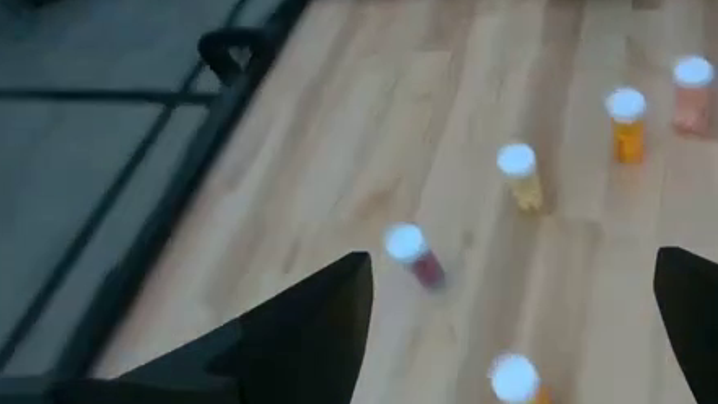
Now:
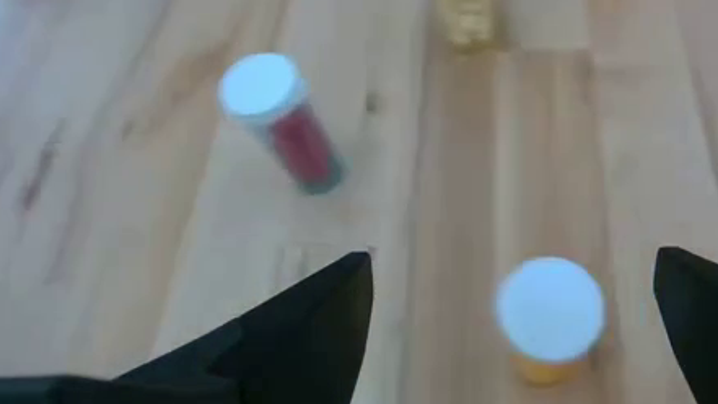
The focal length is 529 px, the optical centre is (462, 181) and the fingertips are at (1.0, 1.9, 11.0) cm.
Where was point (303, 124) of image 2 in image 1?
[426, 260]
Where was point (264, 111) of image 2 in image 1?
[405, 258]
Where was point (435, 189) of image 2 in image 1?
[493, 297]
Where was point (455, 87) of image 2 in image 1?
[516, 234]
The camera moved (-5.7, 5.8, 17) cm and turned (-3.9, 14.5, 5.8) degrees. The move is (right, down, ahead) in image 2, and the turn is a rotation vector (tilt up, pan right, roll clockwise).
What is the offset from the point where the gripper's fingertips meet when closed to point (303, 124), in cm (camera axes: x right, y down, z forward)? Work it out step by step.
In image 1: (426, 260)
Lens distortion: small
With the camera's turn undone = (426, 260) rotated by (3.9, -14.5, -5.8) degrees = (294, 237)
Shift in y = 237 − 124 = 113 px
Pixels from centre = 237 − 181 = 56 px
Depth = (focal length × move down − pixels from centre × move ahead) ÷ shift = (529 × 5.8 − 56 × 17) ÷ 113 = (3068.2 − 952) ÷ 113 = 2116.2 ÷ 113 = 18.7 cm
Right of the camera = (x − centre x) × depth ÷ focal length = (303 − 462) × 18.7 ÷ 529 = -5.6 cm
Down from the camera = (y − centre y) × depth ÷ focal length = (124 − 181) × 18.7 ÷ 529 = -2.0 cm
Offset = (right, down, depth) − fingertips = (-5.6, -2.0, 18.7) − (1.0, 1.9, 11.0) = (-6.6, -3.9, 7.7) cm
Would the fingertips close on that exact spot? no
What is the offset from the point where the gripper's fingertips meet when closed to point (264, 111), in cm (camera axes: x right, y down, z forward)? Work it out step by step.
In image 1: (405, 258)
Lens distortion: small
With the camera's turn undone = (405, 258) rotated by (3.9, -14.5, -5.8) degrees = (271, 238)
Shift in y = 238 − 111 = 127 px
Pixels from centre = 238 − 181 = 57 px
Depth = (focal length × move down − pixels from centre × move ahead) ÷ shift = (529 × 5.8 − 57 × 17) ÷ 127 = (3068.2 − 969) ÷ 127 = 2099.2 ÷ 127 = 16.5 cm
Right of the camera = (x − centre x) × depth ÷ focal length = (264 − 462) × 16.5 ÷ 529 = -6.2 cm
Down from the camera = (y − centre y) × depth ÷ focal length = (111 − 181) × 16.5 ÷ 529 = -2.2 cm
Offset = (right, down, depth) − fingertips = (-6.2, -2.2, 16.5) − (1.0, 1.9, 11.0) = (-7.2, -4.1, 5.5) cm
Would the fingertips close on that exact spot? no
